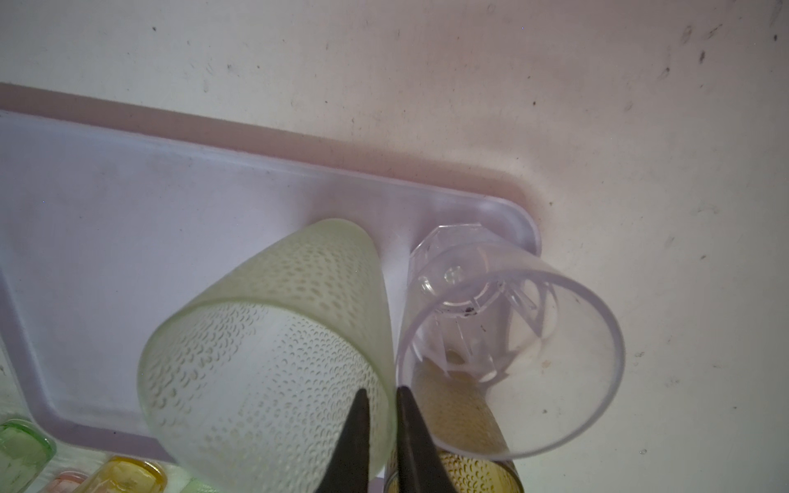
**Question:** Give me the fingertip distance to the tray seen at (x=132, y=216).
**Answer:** 0.203 m

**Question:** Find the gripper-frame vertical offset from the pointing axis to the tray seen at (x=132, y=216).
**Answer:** 0.022 m up

